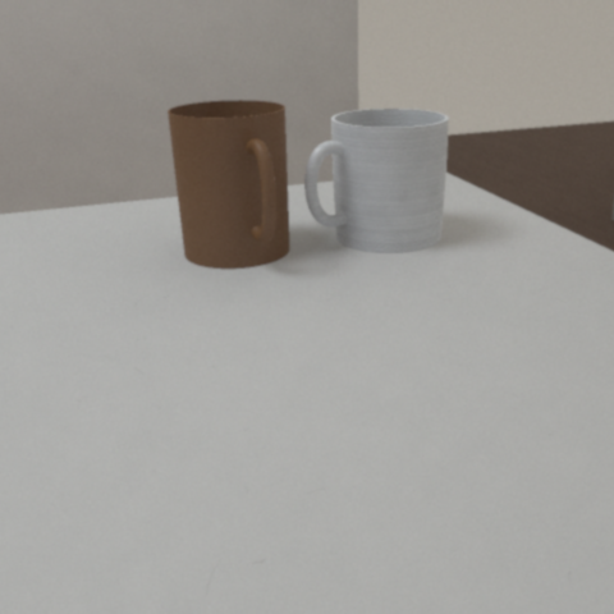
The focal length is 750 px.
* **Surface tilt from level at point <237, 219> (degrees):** 89
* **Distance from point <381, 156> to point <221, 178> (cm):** 12.1
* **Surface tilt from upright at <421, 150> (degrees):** 0
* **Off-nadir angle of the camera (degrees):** 67
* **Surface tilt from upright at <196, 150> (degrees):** 1
